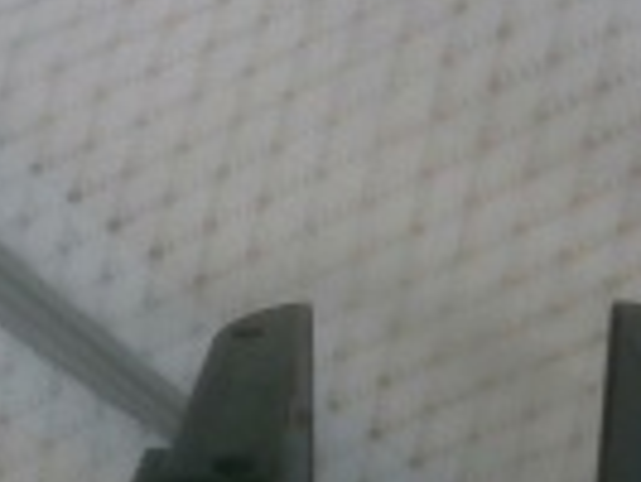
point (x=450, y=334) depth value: 14.8 cm
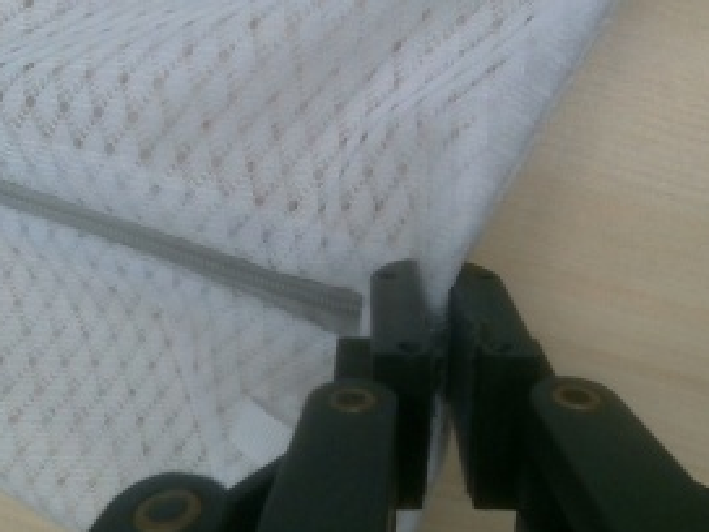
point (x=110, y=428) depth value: 14.9 cm
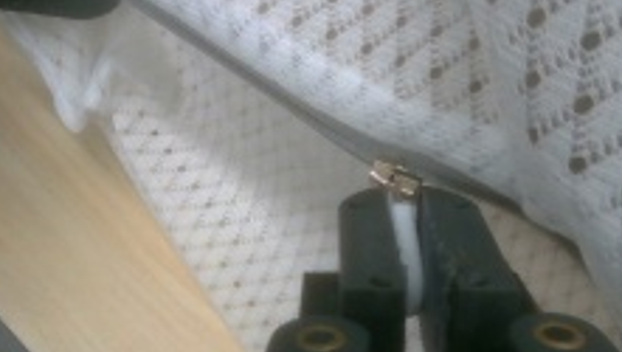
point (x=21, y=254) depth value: 20.9 cm
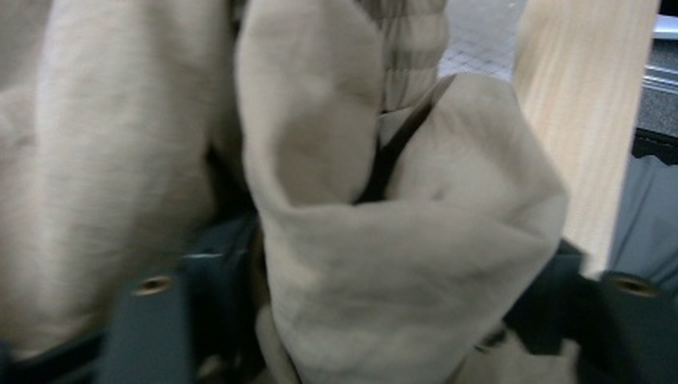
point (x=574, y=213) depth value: 14.6 cm
